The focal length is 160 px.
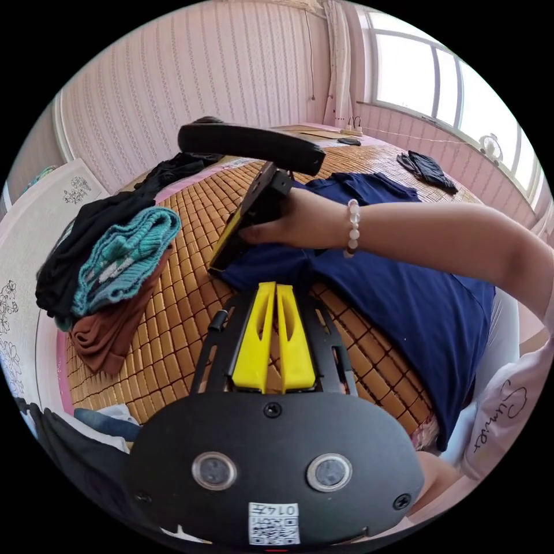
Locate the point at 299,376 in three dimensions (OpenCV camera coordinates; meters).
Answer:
(0.009, 0.040, 0.063)

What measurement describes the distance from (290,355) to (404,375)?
0.23m

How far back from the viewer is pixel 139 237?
0.22m

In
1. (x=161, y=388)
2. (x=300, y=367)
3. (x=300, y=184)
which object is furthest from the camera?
(x=300, y=184)

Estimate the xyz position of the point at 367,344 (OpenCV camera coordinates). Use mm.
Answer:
(129, 89, 205)

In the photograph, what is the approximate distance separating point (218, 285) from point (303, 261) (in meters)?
0.16

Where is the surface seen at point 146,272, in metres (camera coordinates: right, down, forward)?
(-0.233, -0.018, 0.229)

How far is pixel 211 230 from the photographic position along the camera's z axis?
0.36m

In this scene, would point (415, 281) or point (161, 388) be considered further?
point (415, 281)

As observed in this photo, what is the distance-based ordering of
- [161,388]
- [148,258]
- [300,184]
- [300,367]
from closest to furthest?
[300,367] → [161,388] → [148,258] → [300,184]

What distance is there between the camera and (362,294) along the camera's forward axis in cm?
24.0

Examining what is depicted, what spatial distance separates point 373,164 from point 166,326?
1.00 meters

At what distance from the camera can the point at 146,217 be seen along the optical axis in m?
0.23

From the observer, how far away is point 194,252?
328 mm

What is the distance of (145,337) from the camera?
9.10 inches

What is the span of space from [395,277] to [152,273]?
0.46 meters

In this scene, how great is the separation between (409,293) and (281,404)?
11.67 inches

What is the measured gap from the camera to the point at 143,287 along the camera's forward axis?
0.24 m

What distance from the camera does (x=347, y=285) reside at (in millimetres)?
249

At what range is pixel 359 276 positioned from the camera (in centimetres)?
25.7

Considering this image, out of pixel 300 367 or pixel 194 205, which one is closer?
pixel 300 367

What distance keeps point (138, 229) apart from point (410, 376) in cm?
51.5
